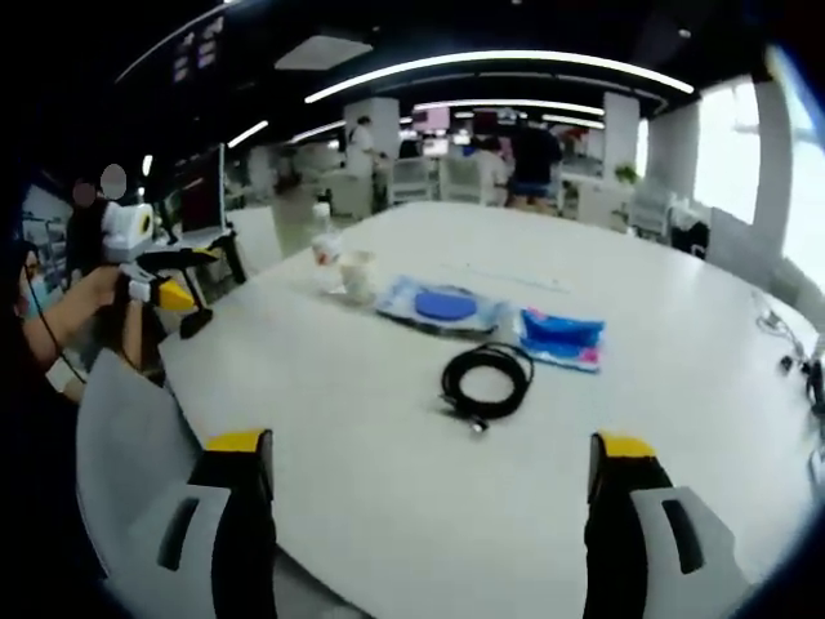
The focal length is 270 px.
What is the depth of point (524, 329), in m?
0.38
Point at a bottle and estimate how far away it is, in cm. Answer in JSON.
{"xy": [325, 232], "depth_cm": 46.6}
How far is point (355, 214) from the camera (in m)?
3.68
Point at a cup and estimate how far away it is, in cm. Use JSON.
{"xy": [351, 267], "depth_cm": 44.0}
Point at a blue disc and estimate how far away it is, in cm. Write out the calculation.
Location: (440, 306)
Endpoints: (416, 304), (476, 310)
Span in pixels = sqrt((476 - 416)^2 + (310 - 304)^2) = 60 px
Real span ≈ 10.0 cm
Depth = focal length * real span / span in pixels = 270 * 10.0 / 60 = 45.0 cm
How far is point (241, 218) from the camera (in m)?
1.67
